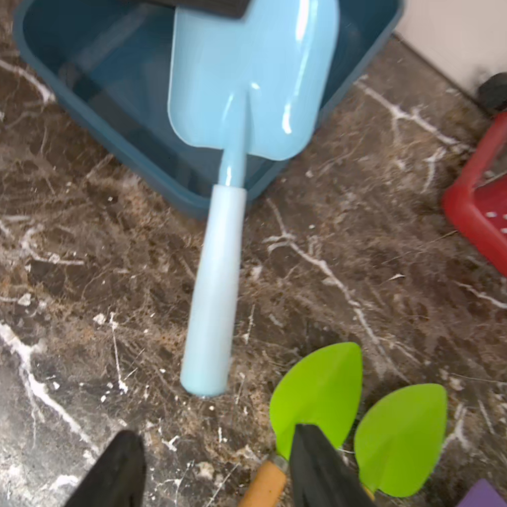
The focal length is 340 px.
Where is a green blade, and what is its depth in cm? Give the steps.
Pixel: (315, 396)
Edge pixels: (270, 410), (360, 391)
Span in pixels = sqrt((360 - 270)^2 + (410 - 391)^2) = 92 px
Actual span ≈ 8.3 cm
Distance from the camera = focal length * actual span / span in pixels = 340 * 8.3 / 92 = 30.7 cm
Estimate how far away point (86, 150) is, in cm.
33.0
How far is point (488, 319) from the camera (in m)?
0.361
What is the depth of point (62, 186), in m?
0.317
